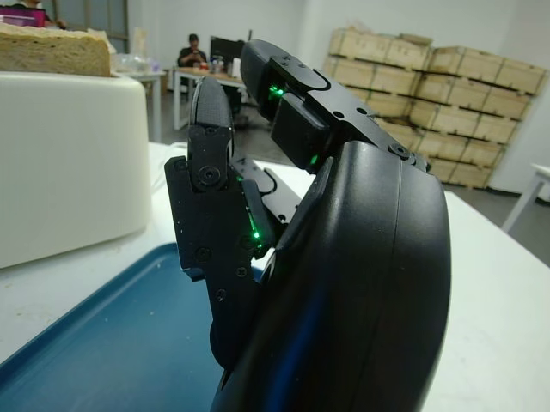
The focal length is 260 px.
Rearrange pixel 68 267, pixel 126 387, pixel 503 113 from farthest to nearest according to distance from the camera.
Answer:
pixel 503 113, pixel 68 267, pixel 126 387

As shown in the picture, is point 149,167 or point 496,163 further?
point 496,163

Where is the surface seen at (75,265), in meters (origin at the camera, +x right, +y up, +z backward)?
(-0.184, -0.060, -0.246)

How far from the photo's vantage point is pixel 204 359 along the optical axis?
0.188 metres

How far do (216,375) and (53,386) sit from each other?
0.101 metres

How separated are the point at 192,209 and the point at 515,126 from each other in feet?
9.487

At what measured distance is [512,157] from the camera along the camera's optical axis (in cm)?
217.8

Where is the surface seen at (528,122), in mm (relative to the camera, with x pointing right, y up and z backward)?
(2105, 653, -2036)

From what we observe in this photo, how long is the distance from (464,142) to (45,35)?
2719 mm

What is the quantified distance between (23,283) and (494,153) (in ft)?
9.647

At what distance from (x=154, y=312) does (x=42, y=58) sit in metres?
0.221

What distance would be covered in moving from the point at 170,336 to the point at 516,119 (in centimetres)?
286.7

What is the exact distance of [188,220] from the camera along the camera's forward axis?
8.1 centimetres

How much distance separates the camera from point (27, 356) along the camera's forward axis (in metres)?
0.163

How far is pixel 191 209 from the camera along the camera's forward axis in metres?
0.081

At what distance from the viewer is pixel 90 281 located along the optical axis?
23.4 centimetres

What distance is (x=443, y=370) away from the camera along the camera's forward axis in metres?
0.219

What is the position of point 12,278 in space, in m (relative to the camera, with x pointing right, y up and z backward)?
(-0.222, -0.066, -0.220)

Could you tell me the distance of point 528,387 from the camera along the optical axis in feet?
0.706

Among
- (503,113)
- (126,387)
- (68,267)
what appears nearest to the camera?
(126,387)

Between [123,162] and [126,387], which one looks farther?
[123,162]

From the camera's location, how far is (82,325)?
0.192 metres
